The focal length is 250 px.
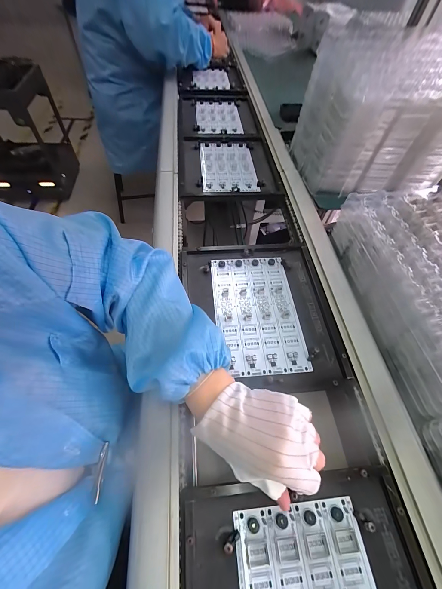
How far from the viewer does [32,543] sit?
18.3 cm

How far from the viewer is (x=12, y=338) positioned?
0.691 feet

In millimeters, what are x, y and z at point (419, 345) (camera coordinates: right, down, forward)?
(250, 63, 316)

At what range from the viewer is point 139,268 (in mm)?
301

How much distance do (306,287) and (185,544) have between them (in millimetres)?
370

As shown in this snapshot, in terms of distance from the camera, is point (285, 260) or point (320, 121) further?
point (320, 121)

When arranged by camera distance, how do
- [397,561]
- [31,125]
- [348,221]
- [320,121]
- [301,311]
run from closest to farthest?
[397,561] < [301,311] < [348,221] < [320,121] < [31,125]

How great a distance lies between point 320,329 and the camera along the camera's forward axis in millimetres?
391

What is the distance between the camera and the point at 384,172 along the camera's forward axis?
537 mm

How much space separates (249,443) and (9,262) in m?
0.246

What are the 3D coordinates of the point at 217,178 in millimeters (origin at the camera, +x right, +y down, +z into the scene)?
(-8, -275, 598)

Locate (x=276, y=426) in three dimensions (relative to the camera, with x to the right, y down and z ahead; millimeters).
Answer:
(52, 123, 235)

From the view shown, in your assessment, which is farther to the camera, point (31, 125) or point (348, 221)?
point (31, 125)

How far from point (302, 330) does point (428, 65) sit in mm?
534

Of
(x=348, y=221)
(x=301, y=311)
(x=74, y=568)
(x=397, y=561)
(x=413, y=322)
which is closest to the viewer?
(x=74, y=568)

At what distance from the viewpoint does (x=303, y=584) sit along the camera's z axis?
241mm

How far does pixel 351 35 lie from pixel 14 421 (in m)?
0.794

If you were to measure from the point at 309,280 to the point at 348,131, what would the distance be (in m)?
0.282

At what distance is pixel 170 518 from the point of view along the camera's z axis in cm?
27.1

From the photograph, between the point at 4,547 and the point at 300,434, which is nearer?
the point at 4,547

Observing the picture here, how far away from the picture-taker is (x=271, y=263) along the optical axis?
1.494 feet

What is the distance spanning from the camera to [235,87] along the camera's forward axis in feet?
2.997

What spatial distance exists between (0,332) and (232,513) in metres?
0.284
